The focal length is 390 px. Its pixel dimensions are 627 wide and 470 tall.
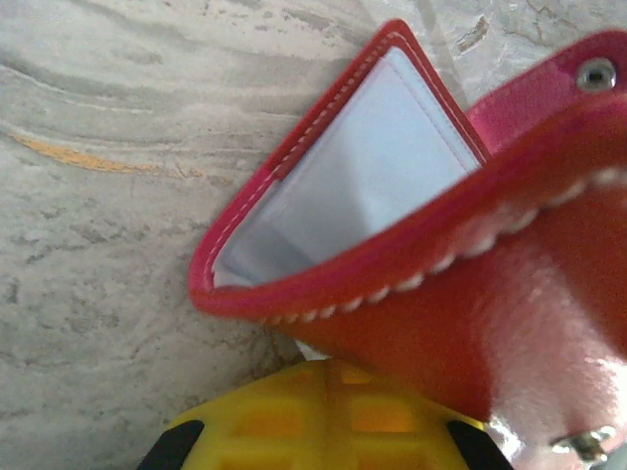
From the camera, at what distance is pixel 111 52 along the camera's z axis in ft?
0.241

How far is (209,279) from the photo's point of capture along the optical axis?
7.8 centimetres

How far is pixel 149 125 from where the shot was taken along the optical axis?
7.7 centimetres

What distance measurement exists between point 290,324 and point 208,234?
3.1cm

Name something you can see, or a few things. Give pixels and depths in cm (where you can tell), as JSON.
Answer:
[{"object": "metal snap", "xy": [594, 74]}, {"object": "card holder", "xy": [374, 174], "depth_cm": 9.7}]

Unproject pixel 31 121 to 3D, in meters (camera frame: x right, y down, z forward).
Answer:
(-0.048, -0.019, 0.066)

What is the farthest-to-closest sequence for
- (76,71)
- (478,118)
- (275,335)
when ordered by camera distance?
1. (478,118)
2. (275,335)
3. (76,71)

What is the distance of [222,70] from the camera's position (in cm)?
8.6

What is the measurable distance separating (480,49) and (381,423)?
0.137 metres

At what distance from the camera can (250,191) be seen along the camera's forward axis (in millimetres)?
85

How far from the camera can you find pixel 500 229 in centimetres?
4.5

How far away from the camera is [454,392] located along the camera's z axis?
2.67 inches

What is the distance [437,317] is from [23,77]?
0.077 meters

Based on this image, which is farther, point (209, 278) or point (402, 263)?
point (209, 278)

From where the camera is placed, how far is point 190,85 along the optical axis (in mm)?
82

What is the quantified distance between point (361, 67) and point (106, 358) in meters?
0.086

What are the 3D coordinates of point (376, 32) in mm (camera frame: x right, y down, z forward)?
(18, -59, 113)
